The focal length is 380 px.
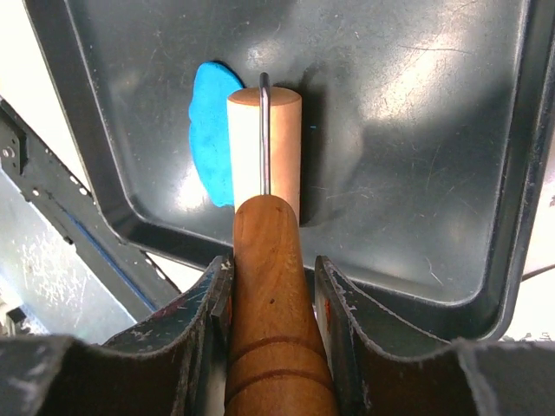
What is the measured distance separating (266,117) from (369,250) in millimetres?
105

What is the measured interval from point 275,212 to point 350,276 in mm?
112

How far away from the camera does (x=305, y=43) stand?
19.7cm

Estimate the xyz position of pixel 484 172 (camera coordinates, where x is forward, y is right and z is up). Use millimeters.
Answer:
(173, 98, 17)

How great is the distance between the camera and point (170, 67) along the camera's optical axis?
260 mm

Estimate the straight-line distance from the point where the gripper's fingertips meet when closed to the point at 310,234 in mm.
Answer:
105

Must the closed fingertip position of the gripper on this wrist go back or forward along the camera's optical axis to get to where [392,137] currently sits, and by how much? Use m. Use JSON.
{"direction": "forward", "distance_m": 0.043}

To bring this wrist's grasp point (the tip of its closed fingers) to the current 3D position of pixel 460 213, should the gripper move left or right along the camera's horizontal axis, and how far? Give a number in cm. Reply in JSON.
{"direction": "right", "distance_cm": 9.2}

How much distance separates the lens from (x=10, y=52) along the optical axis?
375mm

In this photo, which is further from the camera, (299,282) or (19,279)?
(19,279)

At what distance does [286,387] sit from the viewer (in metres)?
0.09

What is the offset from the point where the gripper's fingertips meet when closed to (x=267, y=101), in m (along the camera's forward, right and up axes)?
(0.036, -0.006, 0.074)

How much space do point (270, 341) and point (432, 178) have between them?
13.0 centimetres

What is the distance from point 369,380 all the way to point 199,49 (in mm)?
230

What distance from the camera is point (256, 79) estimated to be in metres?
0.22

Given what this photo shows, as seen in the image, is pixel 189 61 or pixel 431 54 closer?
pixel 431 54

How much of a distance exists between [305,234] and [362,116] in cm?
9.1

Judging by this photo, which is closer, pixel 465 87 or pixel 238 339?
pixel 238 339

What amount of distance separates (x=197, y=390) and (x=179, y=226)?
0.27 m

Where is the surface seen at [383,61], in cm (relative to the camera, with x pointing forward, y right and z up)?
(17.8, 5.1, 7.1)

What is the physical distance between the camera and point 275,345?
9.9 centimetres

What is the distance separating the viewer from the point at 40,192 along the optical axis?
468 mm

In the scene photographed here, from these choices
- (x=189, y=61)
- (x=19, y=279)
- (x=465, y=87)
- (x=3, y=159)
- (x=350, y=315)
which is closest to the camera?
(x=350, y=315)

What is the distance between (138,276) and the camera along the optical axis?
424mm

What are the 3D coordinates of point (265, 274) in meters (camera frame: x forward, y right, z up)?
(0.126, -0.004, -0.022)

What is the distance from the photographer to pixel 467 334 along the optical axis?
0.661ft

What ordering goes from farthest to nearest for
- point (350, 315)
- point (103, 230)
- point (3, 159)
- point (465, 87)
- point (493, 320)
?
point (3, 159)
point (103, 230)
point (493, 320)
point (465, 87)
point (350, 315)
